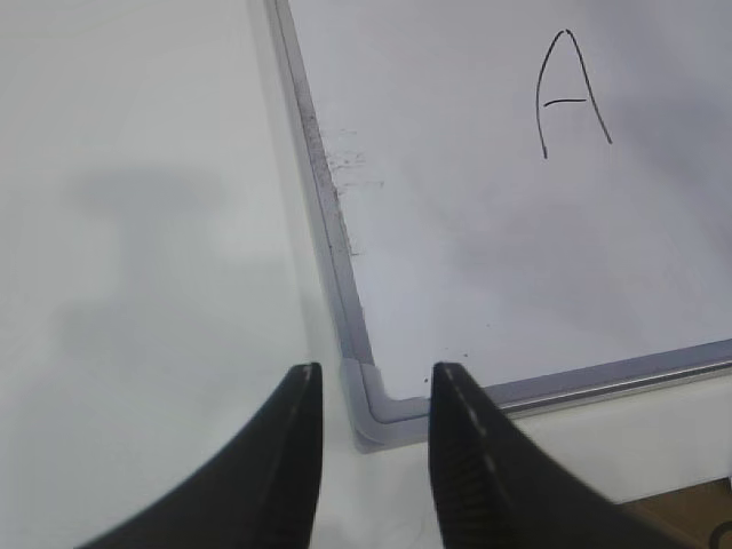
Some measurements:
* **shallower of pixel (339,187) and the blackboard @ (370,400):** The blackboard @ (370,400)
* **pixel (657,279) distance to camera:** 349 mm
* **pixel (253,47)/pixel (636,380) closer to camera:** Pixel (636,380)
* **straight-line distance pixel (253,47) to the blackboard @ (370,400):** 293 mm
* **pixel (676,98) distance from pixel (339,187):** 270 mm
